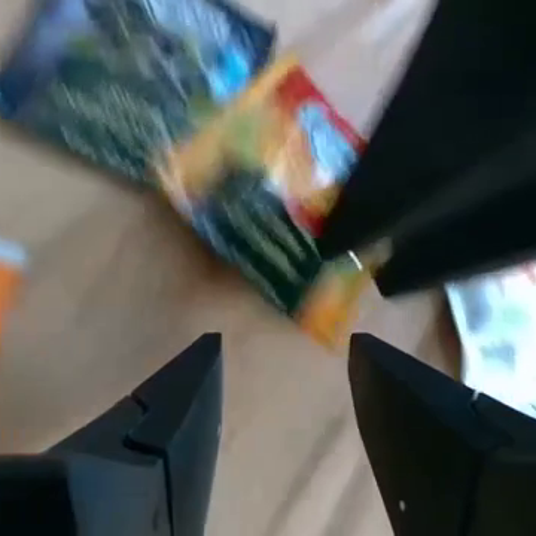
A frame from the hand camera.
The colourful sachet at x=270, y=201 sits 2 inches from the gripper's fingertips.
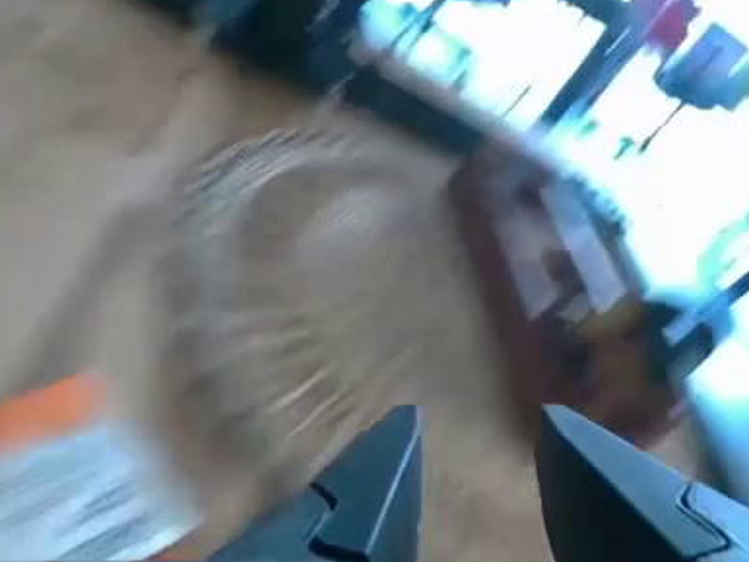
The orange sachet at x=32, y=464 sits 8 inches from the gripper's fingertips.
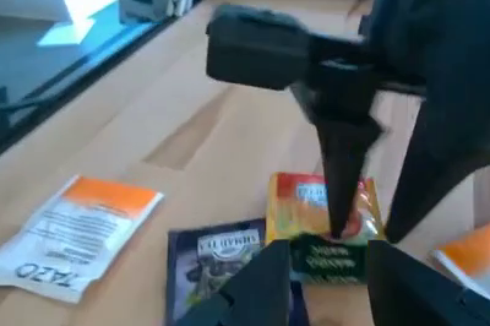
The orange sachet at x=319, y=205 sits 3 inches from the gripper's fingertips.
